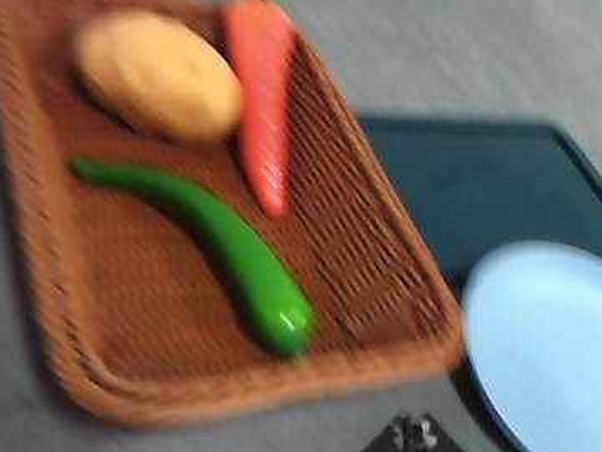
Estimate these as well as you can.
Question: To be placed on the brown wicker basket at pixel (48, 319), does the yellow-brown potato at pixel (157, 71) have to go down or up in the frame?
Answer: Down.

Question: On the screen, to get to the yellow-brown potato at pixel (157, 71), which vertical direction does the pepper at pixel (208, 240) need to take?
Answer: Up.

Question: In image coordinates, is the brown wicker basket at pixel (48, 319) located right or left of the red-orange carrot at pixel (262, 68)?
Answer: Left.

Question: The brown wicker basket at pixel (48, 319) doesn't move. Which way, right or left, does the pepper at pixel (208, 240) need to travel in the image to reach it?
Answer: Left.

